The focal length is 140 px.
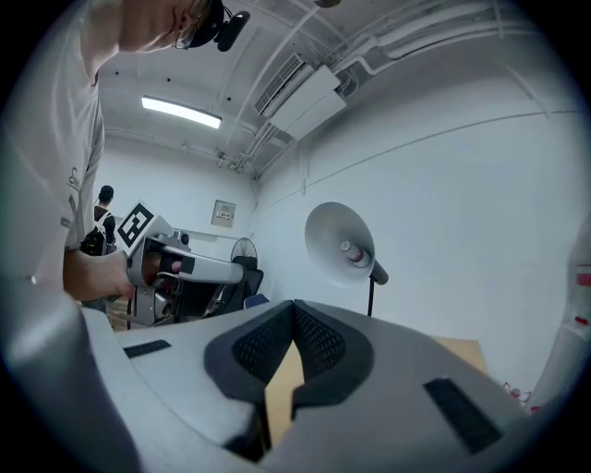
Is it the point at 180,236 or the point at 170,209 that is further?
the point at 170,209

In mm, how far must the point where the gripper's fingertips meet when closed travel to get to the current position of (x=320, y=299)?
1377

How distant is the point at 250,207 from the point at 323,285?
101.64 inches

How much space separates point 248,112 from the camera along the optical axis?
1631 millimetres

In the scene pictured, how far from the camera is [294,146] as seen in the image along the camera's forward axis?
220.4cm

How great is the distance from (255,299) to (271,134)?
2.401 meters

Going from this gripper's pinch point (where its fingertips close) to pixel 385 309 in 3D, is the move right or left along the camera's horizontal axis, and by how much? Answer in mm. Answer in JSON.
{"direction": "right", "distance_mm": 645}

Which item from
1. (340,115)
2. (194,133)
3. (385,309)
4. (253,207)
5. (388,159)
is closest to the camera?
(385,309)

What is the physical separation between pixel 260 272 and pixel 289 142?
2.108 metres

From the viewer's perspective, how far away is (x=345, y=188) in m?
1.298

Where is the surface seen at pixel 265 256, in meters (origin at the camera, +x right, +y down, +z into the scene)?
(-0.548, 0.391, 2.395)

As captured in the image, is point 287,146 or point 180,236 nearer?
point 180,236

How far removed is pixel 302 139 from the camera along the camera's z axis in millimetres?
1976

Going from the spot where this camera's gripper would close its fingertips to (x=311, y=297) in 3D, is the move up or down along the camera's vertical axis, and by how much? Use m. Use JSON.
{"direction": "down", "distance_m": 0.635}

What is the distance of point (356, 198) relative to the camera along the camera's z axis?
1.183 m

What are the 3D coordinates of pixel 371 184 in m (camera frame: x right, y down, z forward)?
(0.646, -0.430, 1.081)

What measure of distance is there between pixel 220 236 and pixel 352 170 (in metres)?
2.701

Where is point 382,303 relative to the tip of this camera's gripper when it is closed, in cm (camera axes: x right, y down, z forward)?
(63.2, 45.2, 75.2)

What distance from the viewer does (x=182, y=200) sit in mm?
2272

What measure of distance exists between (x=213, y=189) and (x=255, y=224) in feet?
3.917

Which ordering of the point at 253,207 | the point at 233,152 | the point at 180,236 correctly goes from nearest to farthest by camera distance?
the point at 180,236 < the point at 233,152 < the point at 253,207

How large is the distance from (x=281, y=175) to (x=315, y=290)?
2.033m

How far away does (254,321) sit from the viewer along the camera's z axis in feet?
0.247

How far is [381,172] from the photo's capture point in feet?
3.322

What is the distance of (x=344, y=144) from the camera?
54.32 inches

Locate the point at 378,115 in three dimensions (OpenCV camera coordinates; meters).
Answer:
(0.835, -1.213, 1.051)

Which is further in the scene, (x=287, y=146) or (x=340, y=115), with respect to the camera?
(x=287, y=146)
